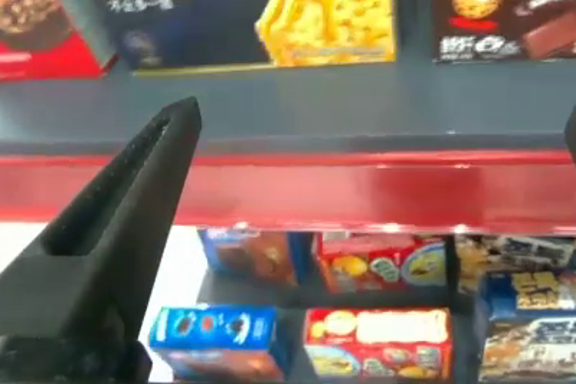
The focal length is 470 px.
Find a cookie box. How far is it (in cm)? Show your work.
Location: (376, 343)
Edge pixels: (304, 344), (451, 344)
Apparent span = 451 - 304 = 147 px
Physical span ≈ 15.0 cm
Distance = focal length · physical span / apparent span = 470 · 15.0 / 147 = 48.0 cm
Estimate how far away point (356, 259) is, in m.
0.589
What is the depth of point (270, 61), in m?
0.270
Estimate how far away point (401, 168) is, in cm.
22.3
